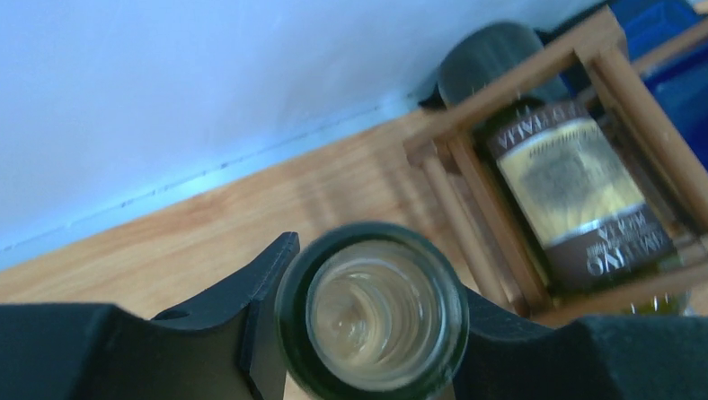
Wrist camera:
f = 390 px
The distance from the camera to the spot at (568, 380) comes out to 4 cm.
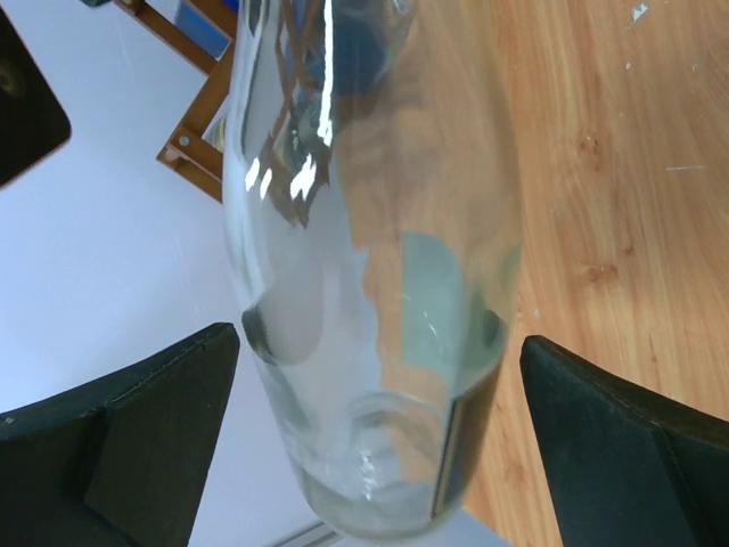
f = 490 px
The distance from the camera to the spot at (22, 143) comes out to 14 cm.
